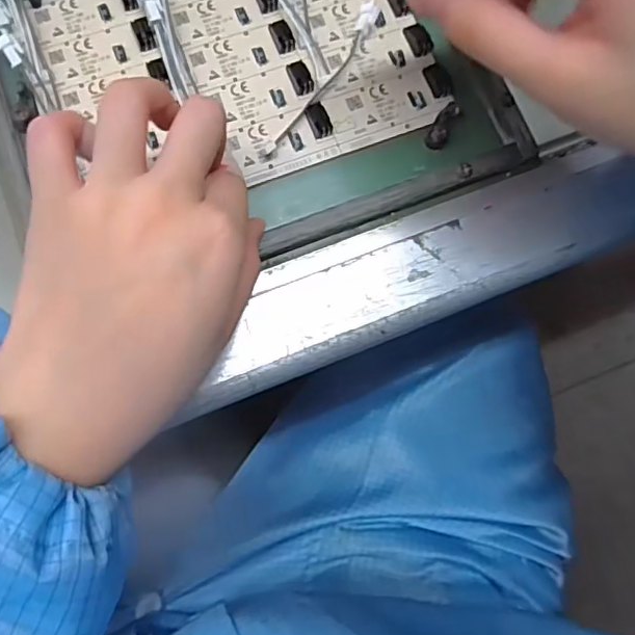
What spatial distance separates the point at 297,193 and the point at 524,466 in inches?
12.55

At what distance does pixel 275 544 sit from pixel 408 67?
1.082ft

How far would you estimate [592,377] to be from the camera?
1.066 meters

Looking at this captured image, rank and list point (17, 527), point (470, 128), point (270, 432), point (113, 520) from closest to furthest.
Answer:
1. point (17, 527)
2. point (113, 520)
3. point (470, 128)
4. point (270, 432)

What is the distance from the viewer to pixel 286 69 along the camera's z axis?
281mm

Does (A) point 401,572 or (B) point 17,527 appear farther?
(A) point 401,572

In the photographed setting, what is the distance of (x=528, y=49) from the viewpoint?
19.1 centimetres

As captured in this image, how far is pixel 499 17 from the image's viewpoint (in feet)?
0.632

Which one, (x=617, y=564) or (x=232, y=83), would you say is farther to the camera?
(x=617, y=564)

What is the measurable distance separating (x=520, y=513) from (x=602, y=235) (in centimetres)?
26.1

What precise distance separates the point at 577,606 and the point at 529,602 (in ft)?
2.347

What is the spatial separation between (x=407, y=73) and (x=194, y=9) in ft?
0.370

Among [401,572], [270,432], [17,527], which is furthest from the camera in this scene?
[270,432]

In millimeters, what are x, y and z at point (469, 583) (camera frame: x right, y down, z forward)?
(98, 176, 439)

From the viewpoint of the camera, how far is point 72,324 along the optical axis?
175 millimetres

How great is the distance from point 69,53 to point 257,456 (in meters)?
0.339

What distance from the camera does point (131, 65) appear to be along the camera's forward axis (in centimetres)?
26.8

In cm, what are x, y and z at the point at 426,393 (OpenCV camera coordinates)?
(8.2, 5.6, 48.5)

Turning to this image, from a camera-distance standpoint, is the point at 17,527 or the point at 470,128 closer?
the point at 17,527

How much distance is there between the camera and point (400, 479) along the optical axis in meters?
0.455

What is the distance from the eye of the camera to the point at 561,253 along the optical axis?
0.285 m

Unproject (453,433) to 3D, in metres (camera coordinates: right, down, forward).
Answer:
(0.099, 0.085, 0.476)

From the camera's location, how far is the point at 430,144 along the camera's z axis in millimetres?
290
